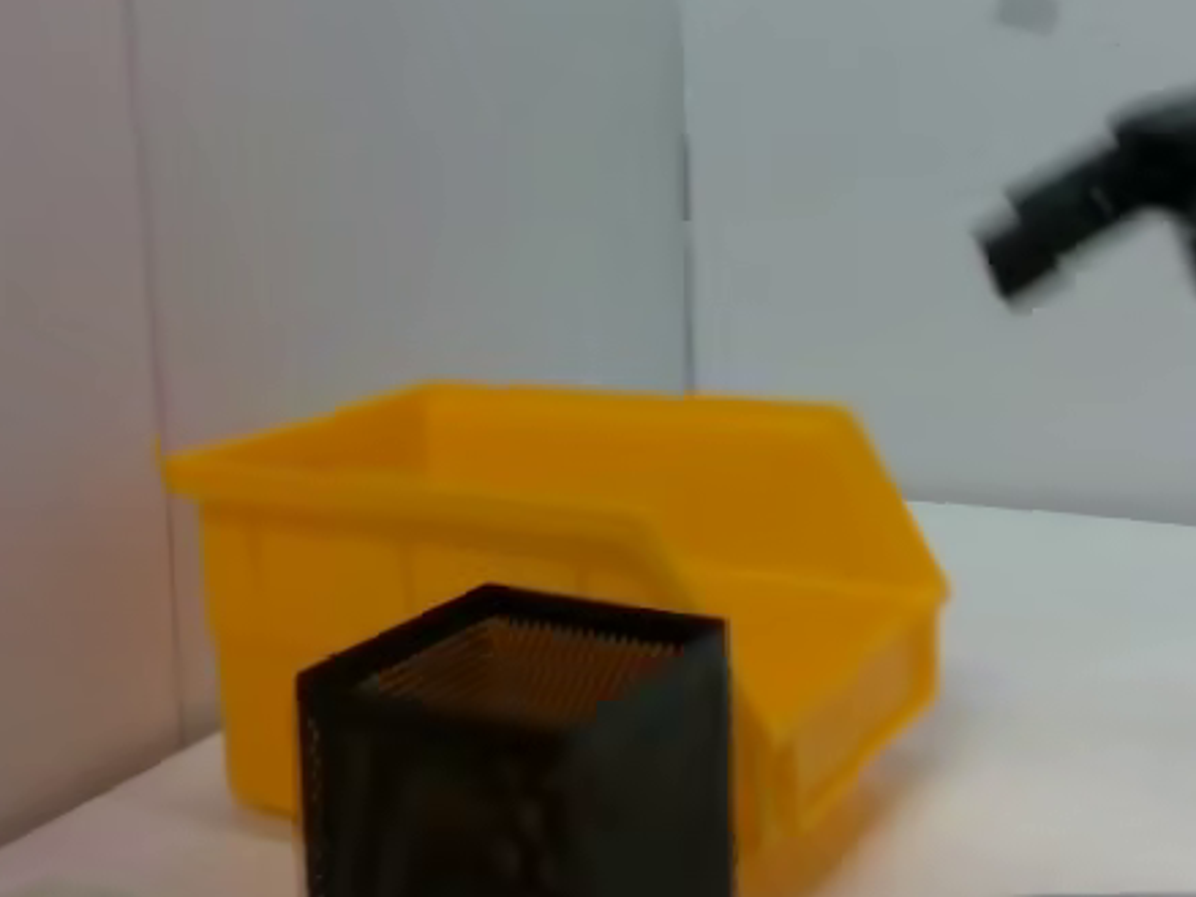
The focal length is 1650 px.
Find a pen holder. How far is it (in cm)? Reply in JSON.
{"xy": [516, 759], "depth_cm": 33.2}
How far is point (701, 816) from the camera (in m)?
0.376
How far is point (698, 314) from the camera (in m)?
0.969
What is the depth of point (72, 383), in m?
0.580
